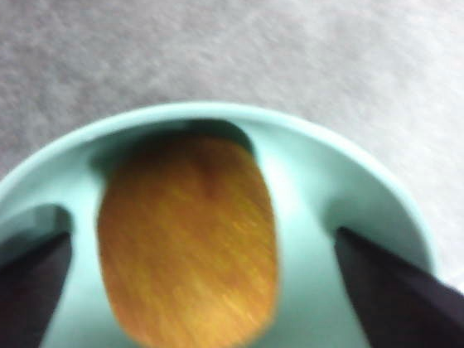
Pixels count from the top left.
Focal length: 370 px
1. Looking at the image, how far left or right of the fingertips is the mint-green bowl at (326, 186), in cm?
3.7 cm right
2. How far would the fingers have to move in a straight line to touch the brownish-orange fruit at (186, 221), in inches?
approx. 1.1 in
